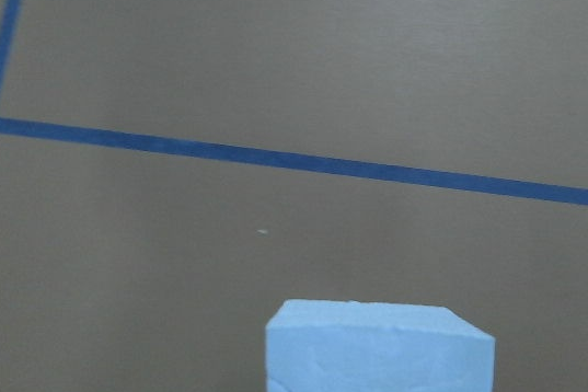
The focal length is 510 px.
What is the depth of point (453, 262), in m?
0.306
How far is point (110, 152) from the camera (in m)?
0.308
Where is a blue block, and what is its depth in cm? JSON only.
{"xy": [365, 376], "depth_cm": 13.6}
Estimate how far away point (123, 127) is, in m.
0.310
